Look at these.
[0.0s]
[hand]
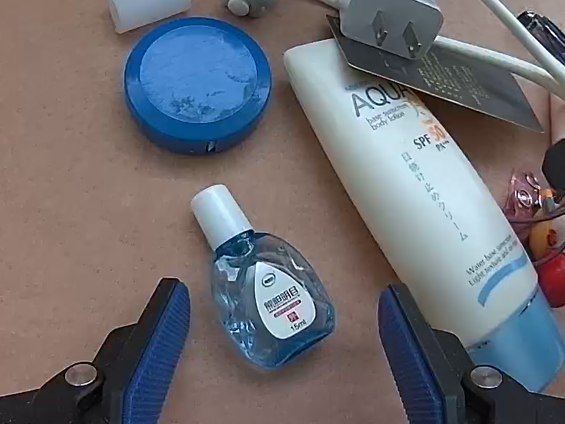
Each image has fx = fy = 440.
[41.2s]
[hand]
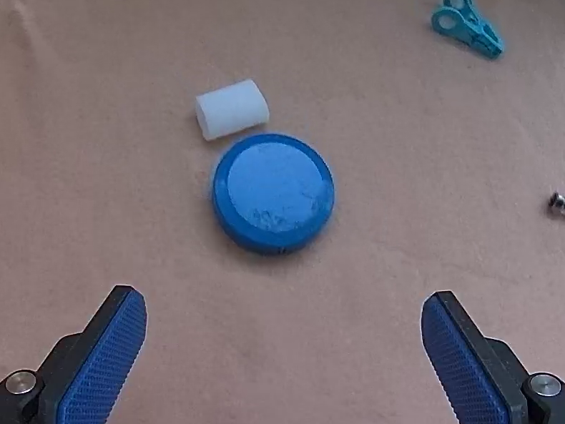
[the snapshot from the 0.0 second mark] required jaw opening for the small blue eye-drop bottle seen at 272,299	2.7 centimetres.
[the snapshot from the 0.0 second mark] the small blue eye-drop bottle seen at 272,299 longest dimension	5.5 centimetres.
